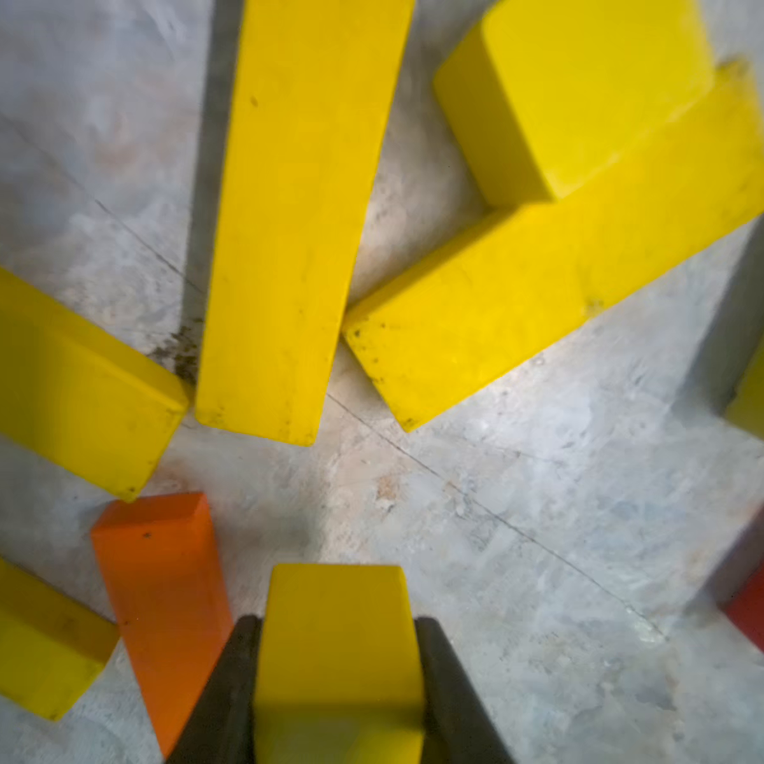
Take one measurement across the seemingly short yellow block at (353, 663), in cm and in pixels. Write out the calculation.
Real size: about 2.6 cm
Edge pixels: (256, 663), (421, 663)
Size in the image = 421 - 256 = 165 px
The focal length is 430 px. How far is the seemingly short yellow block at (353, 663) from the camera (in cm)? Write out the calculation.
Distance from the camera = focal length * real size / size in the image = 430 * 2.6 / 165 = 6.8 cm
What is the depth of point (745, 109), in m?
0.082
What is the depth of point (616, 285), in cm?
9.3
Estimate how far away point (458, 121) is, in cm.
8.9
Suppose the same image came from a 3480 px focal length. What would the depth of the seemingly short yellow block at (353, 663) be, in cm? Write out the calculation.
Distance from the camera = focal length * real size / size in the image = 3480 * 2.6 / 165 = 54.8 cm
